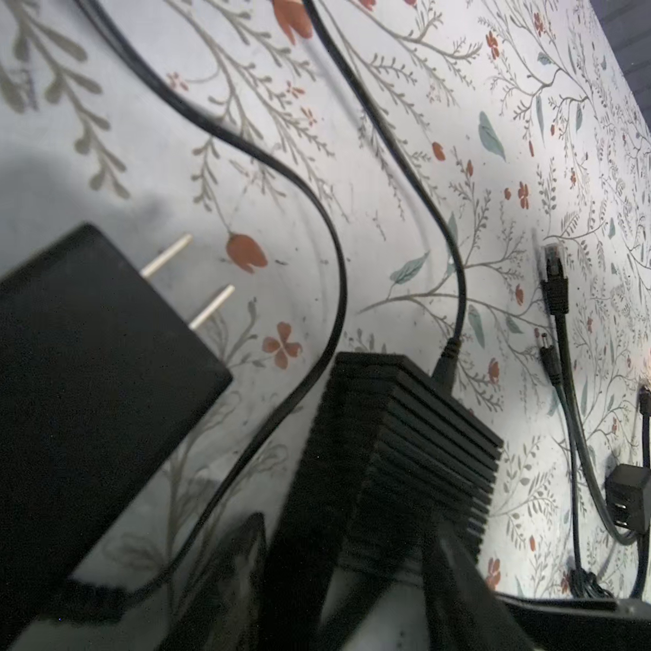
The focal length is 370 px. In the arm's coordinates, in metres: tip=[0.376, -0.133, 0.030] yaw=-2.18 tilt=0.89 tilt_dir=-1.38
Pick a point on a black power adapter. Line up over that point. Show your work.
Black power adapter: pixel (9, 429)
Going straight down, the gripper lands at: (341, 537)
Gap right in the image ≈ -0.066 m
Gap up in the image ≈ 0.032 m
Image right, in the arm's axes = (cos(yaw), sin(yaw)) = (cos(-2.18), sin(-2.18)) = (-0.572, -0.820)
Image up, in the arm's axes = (-sin(yaw), cos(yaw)) = (0.820, -0.572)
Move = gap right * image right + gap up * image up = -0.066 * (-0.572, -0.820) + 0.032 * (0.820, -0.572) = (0.064, 0.036) m
Goal = tip + move = (0.376, -0.133) + (0.064, 0.036) = (0.440, -0.097) m
Distance to move = sqrt(0.064^2 + 0.036^2) = 0.073 m
Already lined up (within 0.02 m)? 0.073 >= 0.02, so no
